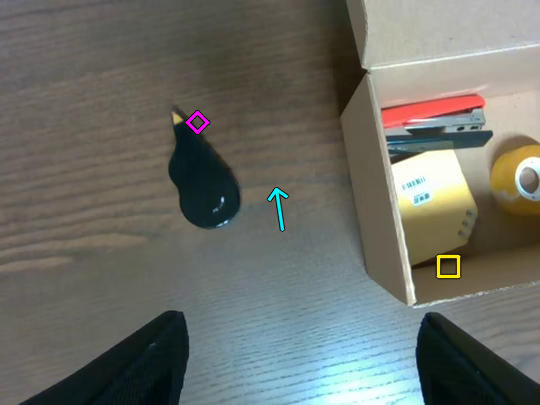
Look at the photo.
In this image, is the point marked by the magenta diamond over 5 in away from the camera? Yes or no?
yes

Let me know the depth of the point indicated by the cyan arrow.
~11.8 in

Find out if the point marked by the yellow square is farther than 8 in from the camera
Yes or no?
yes

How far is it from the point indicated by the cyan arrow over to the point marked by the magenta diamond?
~3.3 in

